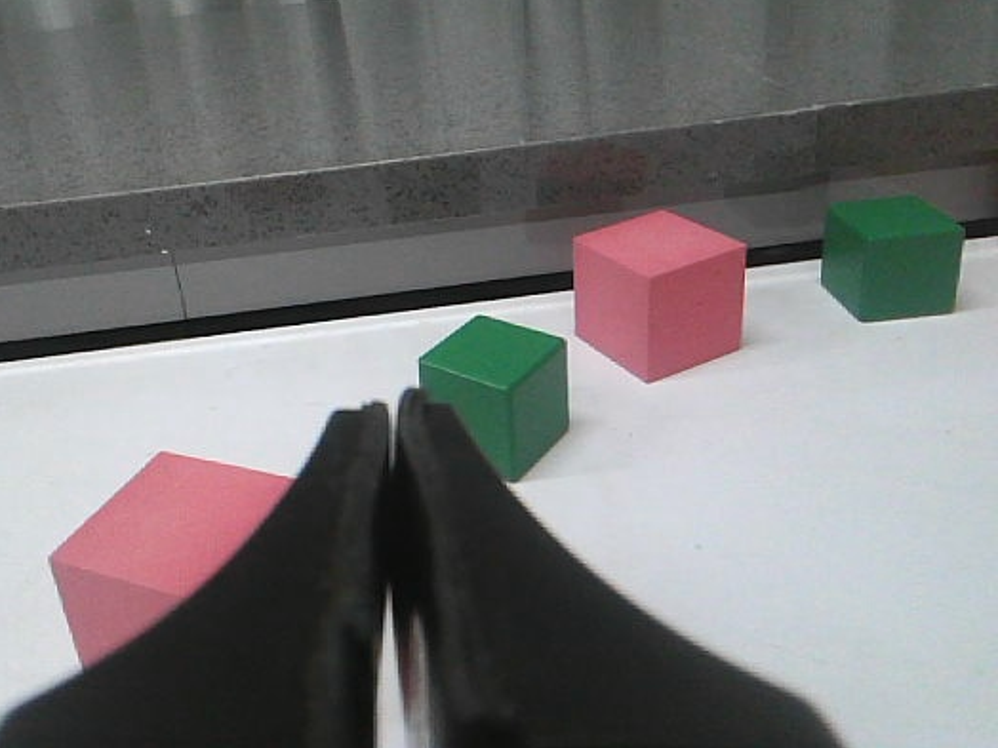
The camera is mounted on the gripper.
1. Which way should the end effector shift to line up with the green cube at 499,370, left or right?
right
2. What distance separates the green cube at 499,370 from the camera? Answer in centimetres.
40.2 cm
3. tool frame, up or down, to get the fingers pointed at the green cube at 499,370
down
